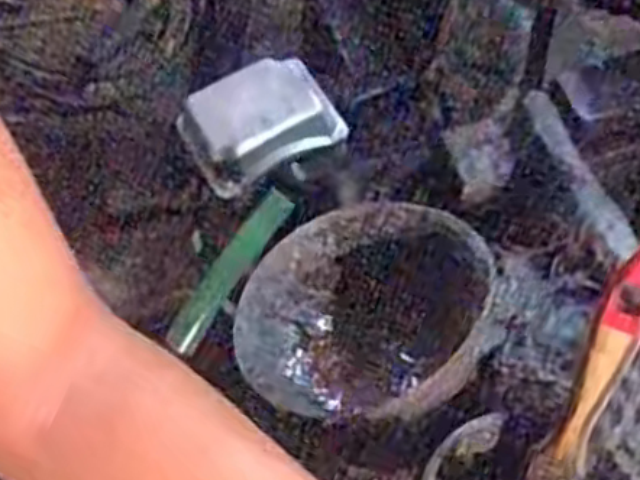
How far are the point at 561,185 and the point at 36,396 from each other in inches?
10.72

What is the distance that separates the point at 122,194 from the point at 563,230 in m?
0.268

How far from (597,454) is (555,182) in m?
0.138

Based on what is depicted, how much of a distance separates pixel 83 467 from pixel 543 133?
0.285 m

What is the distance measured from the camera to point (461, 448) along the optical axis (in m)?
0.439

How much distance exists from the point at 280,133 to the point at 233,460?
0.832 ft

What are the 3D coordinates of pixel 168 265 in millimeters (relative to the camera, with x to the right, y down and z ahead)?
(-93, 15, 589)

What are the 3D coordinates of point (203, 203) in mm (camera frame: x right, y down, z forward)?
(-70, -22, 581)

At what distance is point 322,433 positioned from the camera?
0.455 metres

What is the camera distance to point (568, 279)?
18.21 inches

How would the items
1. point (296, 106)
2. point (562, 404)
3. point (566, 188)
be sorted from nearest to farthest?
point (562, 404) < point (566, 188) < point (296, 106)

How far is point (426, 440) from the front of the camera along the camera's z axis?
1.465 feet

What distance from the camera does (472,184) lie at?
505mm

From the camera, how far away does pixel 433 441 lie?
445mm

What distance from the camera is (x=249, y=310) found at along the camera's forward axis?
0.488 m

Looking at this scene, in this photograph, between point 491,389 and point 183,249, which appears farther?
point 183,249

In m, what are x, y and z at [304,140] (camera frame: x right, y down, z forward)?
(-0.009, -0.058, 0.574)

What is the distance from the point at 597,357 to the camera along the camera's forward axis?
39.0cm

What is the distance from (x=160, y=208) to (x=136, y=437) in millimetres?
248

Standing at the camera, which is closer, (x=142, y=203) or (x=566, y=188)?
(x=566, y=188)

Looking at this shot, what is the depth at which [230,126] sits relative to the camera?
1.885 ft

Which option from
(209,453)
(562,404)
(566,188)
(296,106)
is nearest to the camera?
(209,453)

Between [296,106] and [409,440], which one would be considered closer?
[409,440]
